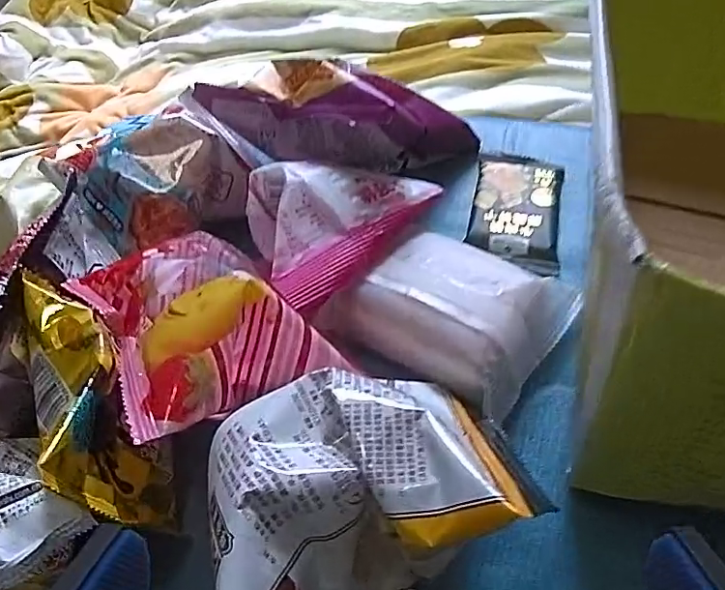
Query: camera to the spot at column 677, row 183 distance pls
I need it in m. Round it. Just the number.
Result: 0.31
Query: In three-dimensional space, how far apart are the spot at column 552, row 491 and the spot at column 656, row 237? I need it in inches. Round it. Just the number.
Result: 6
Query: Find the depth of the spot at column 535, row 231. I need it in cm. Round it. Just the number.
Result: 30
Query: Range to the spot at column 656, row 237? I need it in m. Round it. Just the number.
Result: 0.29
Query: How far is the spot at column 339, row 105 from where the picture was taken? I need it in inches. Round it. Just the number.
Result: 11
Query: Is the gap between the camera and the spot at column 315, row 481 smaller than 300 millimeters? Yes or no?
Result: yes
